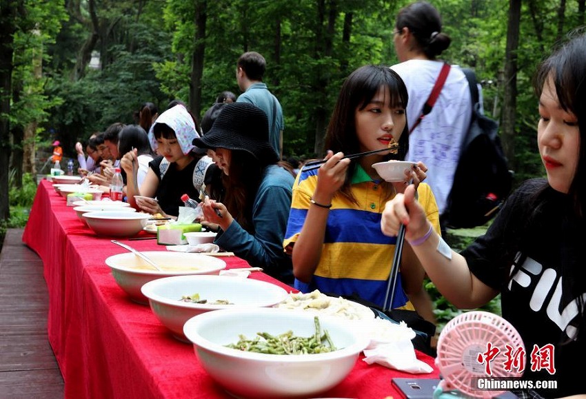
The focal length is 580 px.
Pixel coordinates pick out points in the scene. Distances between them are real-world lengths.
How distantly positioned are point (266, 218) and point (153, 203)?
1520 mm

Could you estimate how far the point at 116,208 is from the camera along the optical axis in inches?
153

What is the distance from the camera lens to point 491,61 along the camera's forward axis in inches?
519

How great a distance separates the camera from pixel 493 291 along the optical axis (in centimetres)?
173

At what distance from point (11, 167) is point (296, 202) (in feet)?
48.3

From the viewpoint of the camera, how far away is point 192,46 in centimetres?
1171

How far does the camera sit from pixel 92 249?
2.70 metres

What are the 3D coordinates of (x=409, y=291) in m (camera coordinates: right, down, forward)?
(0.52, 0.41, 2.54)

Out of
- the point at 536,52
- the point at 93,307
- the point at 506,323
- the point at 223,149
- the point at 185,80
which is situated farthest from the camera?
the point at 185,80

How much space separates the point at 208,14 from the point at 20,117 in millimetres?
4239

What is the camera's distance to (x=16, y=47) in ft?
30.1

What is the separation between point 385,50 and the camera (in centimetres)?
1634

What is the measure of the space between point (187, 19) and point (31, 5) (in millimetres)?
3198

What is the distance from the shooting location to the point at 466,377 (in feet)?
3.11

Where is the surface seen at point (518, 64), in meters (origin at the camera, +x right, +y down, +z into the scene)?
(4.09, -2.45, 10.45)

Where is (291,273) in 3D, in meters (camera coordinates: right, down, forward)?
(-0.01, 0.40, 3.06)

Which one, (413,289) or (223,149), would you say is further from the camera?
(223,149)

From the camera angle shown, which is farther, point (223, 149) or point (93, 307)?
point (223, 149)

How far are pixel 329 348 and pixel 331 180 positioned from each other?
1053 mm

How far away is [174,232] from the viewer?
2.92m

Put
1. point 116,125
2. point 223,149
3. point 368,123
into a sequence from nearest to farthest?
1. point 368,123
2. point 223,149
3. point 116,125

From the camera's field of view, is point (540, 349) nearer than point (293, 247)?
Yes

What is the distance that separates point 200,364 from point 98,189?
16.3 feet
